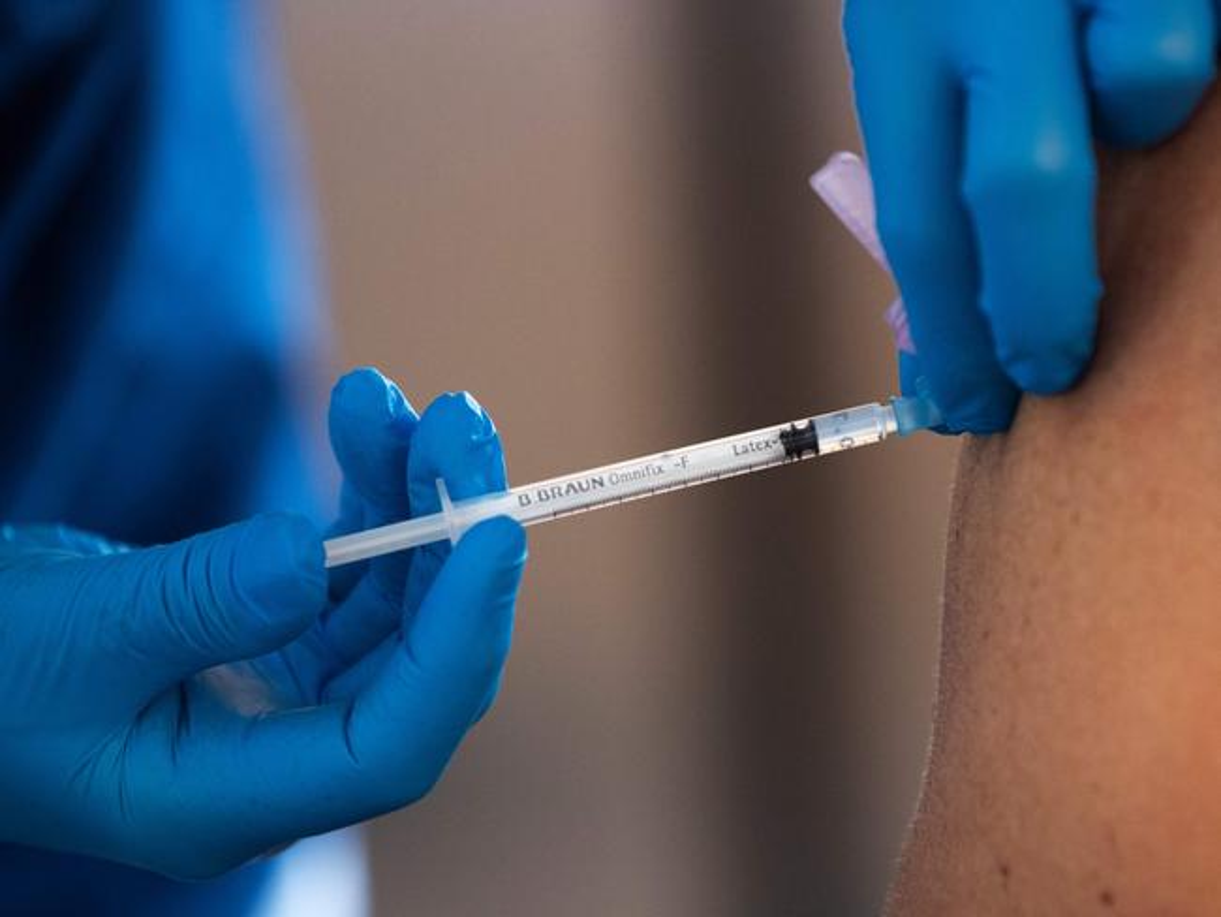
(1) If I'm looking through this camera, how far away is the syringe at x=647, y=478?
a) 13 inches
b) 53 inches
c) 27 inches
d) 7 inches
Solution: a)
